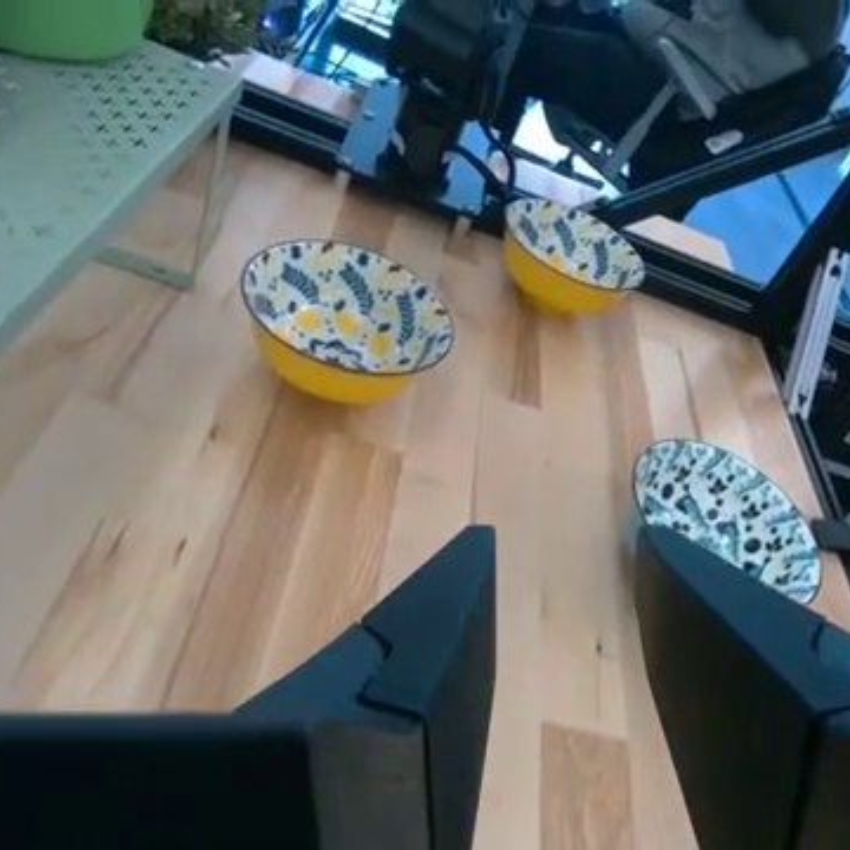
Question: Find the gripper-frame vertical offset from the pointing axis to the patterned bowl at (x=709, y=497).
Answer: down: 14.6 cm

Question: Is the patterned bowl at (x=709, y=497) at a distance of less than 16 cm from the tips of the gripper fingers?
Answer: no

